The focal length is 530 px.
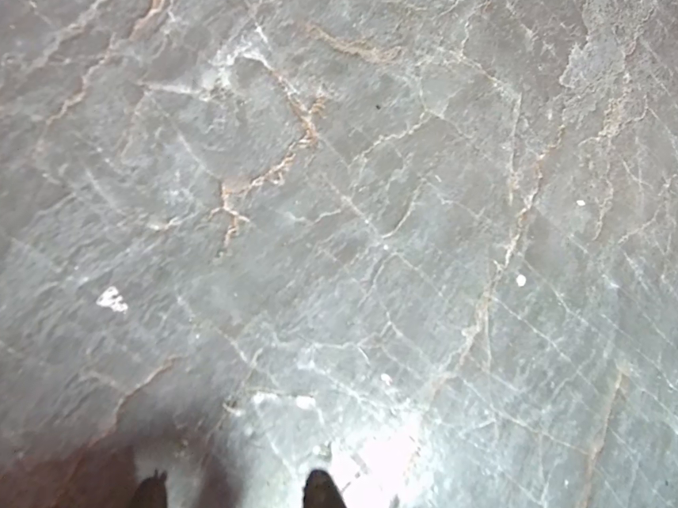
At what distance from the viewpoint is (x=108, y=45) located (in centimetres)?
11.2

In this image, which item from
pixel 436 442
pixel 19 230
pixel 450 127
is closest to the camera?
pixel 19 230

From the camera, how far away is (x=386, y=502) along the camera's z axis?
130 mm

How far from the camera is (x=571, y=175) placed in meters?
0.187

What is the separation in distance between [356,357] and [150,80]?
0.257ft

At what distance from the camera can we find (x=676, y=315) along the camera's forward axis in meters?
0.199

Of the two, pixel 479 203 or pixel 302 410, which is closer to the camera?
pixel 302 410

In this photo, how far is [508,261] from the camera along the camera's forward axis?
0.540ft

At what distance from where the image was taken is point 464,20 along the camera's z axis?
0.175 metres

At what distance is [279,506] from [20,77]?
0.331 feet

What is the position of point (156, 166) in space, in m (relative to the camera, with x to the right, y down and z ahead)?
(-0.041, -0.018, 0.113)

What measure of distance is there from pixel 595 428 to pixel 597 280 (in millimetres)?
41

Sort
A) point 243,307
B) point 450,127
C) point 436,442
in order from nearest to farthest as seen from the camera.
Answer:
point 243,307 → point 436,442 → point 450,127

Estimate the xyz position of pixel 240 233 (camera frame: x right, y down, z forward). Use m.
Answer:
(-0.023, -0.005, 0.122)

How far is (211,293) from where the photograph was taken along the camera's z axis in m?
0.116

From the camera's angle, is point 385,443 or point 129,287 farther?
point 385,443

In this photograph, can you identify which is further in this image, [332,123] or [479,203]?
[479,203]

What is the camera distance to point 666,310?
0.646 feet

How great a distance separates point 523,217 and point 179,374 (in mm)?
111

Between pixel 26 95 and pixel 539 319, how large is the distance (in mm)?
145

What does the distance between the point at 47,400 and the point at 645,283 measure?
18.0cm

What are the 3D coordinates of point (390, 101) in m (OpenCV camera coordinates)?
(0.013, -0.041, 0.153)

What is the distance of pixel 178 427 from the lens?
0.107 m
